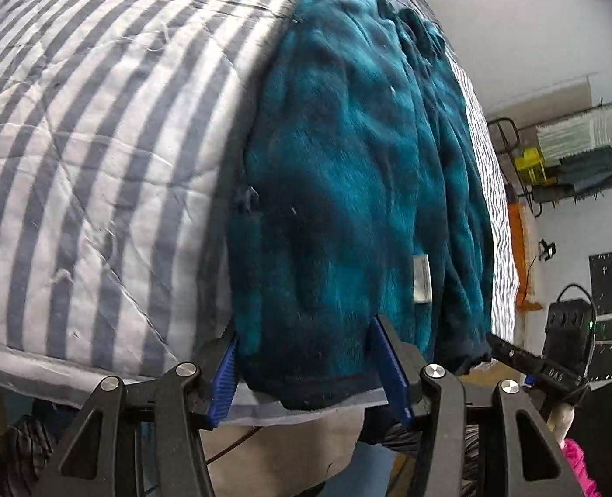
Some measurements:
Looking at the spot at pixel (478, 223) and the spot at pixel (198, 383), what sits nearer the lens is the spot at pixel (198, 383).
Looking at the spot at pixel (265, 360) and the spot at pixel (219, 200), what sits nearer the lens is the spot at pixel (265, 360).
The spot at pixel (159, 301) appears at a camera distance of 10 centimetres.
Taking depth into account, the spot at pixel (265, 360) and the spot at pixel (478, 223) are 26 centimetres apart.
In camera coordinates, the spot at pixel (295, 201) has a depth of 11 centimetres.
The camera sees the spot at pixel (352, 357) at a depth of 11 centimetres.
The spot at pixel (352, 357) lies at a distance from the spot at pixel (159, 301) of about 9 centimetres.
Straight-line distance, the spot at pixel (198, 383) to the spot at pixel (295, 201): 8 centimetres.
